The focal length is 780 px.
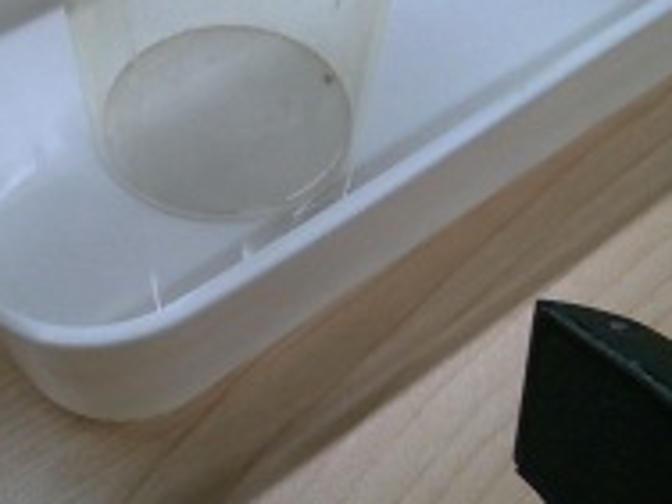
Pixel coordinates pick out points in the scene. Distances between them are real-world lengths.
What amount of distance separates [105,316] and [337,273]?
5.7 cm

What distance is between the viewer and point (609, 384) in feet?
0.29

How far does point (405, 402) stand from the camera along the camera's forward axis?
0.16 m

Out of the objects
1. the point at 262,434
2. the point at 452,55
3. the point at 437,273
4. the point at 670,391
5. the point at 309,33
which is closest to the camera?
the point at 670,391

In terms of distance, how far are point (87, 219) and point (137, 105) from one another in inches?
1.59

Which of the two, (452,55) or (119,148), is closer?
(119,148)

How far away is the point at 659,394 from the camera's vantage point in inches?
3.20

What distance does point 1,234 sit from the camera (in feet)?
0.56

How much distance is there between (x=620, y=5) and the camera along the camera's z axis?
0.23 m

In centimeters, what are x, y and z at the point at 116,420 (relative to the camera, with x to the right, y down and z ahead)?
(-4.1, 3.2, 14.0)

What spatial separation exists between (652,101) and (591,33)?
0.03 meters

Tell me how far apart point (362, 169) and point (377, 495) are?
79 millimetres

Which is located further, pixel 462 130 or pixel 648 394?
pixel 462 130

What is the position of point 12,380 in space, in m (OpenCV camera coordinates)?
(-0.068, 0.027, 0.154)

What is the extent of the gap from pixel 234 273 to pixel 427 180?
0.123ft

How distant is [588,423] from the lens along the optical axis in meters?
0.09

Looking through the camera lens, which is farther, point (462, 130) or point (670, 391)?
point (462, 130)

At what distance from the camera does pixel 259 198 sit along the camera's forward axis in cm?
17.2

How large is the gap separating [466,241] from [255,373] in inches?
2.30

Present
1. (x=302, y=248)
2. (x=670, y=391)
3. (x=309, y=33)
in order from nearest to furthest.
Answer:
(x=670, y=391), (x=302, y=248), (x=309, y=33)

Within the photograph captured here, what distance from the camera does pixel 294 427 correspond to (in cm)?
15.7

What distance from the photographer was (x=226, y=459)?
0.15 m

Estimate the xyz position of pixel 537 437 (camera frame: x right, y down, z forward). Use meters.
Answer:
(0.024, 0.023, 0.101)
